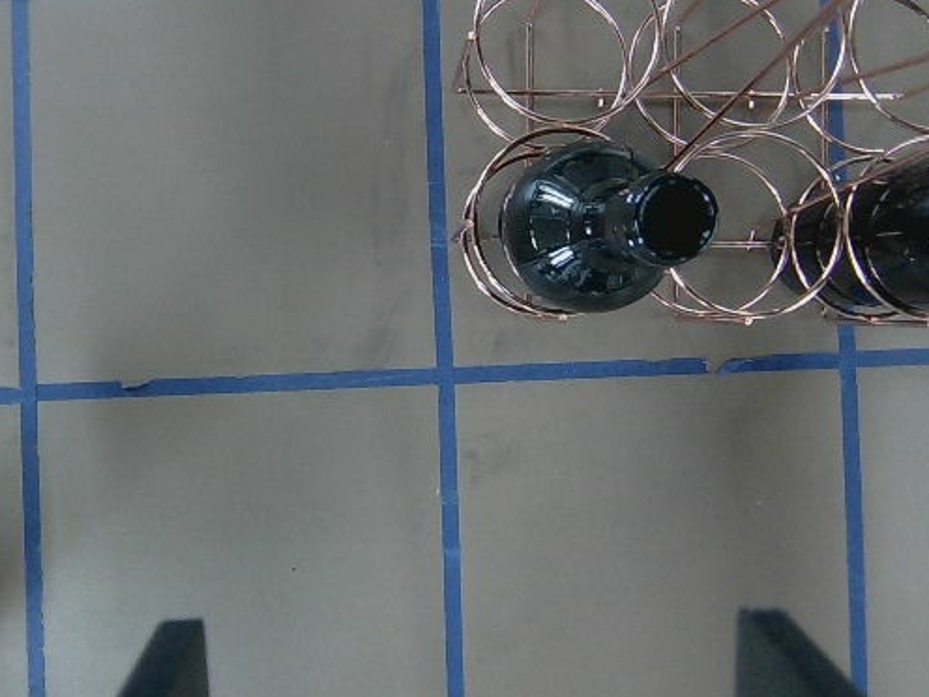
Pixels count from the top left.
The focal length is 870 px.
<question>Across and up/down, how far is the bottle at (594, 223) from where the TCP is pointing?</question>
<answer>right 57 mm, up 72 mm</answer>
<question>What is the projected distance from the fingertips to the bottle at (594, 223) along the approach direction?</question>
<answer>162 mm</answer>
